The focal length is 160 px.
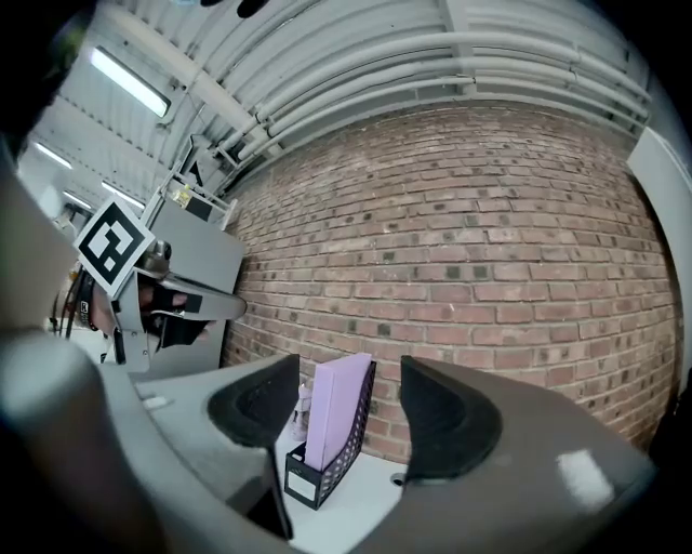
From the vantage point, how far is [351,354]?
487 mm

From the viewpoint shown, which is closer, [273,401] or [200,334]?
[273,401]

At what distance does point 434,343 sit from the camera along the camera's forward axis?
395 millimetres

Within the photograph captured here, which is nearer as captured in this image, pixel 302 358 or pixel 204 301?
pixel 204 301

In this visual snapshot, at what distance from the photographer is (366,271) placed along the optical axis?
0.556 meters

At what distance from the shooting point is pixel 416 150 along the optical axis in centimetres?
62.8

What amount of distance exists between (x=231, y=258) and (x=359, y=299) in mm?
736

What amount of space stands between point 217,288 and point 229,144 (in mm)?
1498

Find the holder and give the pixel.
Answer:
[321,479]

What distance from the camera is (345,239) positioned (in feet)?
2.095

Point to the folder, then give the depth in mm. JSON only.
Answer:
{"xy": [336, 412], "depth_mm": 252}

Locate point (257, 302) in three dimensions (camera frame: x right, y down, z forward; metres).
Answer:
(-0.446, 0.137, 0.768)

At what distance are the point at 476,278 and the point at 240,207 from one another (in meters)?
1.809

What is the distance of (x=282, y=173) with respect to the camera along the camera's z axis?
3.761 feet

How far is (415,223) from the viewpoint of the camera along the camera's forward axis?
526 mm

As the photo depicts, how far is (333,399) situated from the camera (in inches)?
9.40

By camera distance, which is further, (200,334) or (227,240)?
(227,240)

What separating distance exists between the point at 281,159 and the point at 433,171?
1.394 meters

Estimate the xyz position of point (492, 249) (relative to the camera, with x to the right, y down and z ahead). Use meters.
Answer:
(0.440, -0.078, 0.388)
